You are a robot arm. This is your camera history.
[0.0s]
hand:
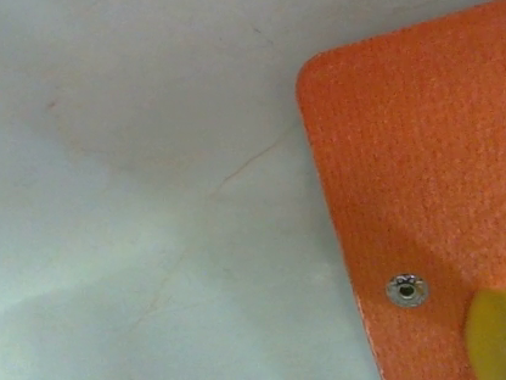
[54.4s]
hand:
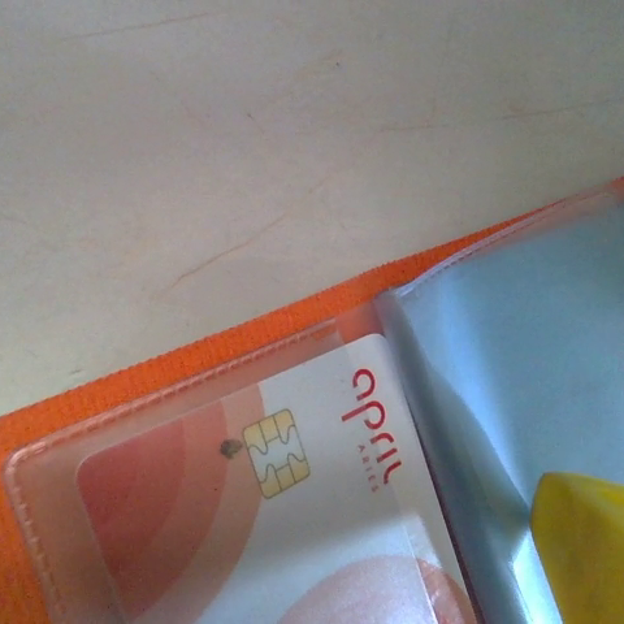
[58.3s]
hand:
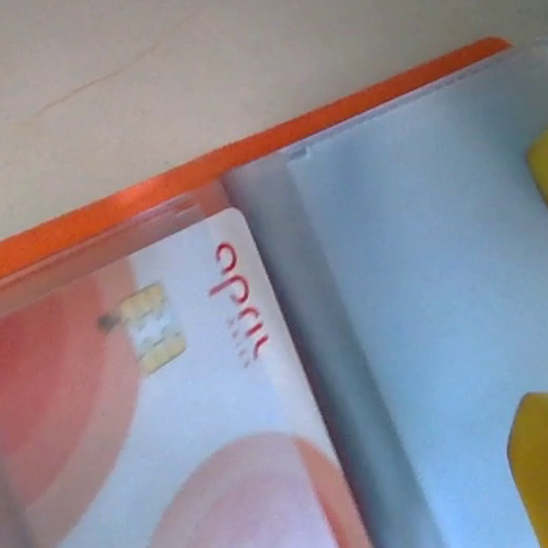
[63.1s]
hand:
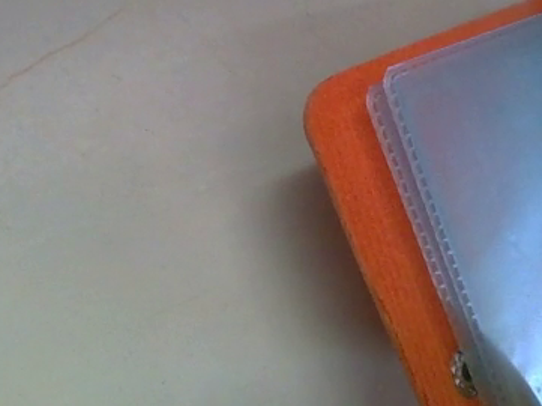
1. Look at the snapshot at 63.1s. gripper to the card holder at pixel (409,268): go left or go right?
Right.
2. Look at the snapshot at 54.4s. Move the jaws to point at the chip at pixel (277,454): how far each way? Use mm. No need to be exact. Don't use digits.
Left by three millimetres, up by nine millimetres.
